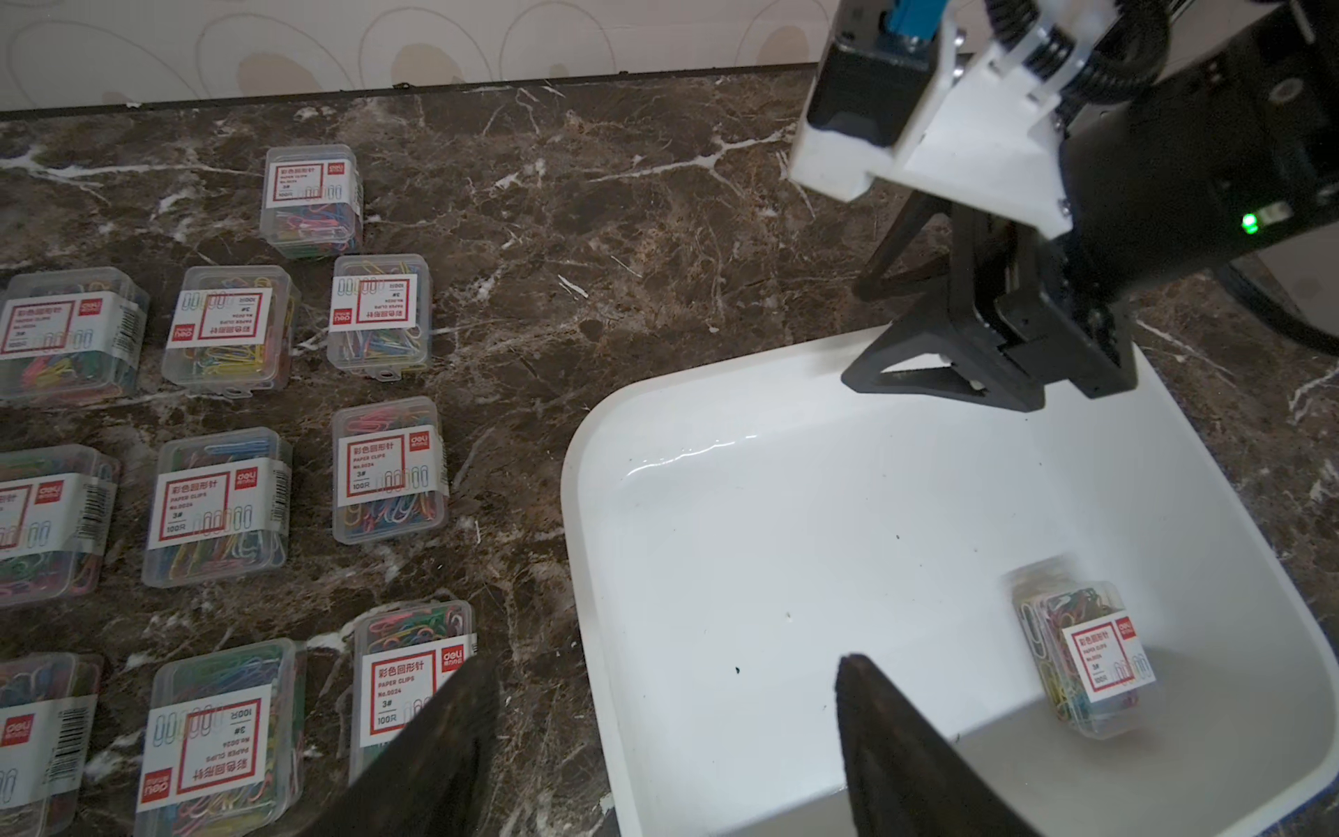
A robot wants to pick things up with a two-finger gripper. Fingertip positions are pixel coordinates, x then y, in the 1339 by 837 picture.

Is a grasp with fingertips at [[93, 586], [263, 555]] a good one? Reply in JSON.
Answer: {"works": false, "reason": "finger_hits_object"}

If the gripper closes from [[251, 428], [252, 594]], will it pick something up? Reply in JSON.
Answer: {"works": true}

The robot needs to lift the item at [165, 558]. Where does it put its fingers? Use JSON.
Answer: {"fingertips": [[141, 515], [331, 476]]}

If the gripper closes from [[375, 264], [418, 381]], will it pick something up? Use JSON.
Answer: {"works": true}

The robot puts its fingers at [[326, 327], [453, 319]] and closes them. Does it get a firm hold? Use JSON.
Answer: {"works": true}

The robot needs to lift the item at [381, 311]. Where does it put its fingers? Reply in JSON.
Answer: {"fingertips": [[320, 351], [455, 333]]}

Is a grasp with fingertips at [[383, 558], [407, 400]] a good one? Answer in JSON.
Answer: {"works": true}

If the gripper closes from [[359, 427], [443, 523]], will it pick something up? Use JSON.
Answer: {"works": false, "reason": "too_narrow"}

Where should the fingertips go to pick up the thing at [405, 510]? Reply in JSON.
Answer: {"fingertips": [[327, 487], [469, 461]]}

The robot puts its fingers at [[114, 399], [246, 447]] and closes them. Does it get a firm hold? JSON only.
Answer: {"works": false, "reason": "misses"}

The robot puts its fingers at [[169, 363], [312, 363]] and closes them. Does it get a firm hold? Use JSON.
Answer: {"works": true}

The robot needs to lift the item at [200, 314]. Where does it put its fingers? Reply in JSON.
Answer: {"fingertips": [[188, 402], [300, 279]]}

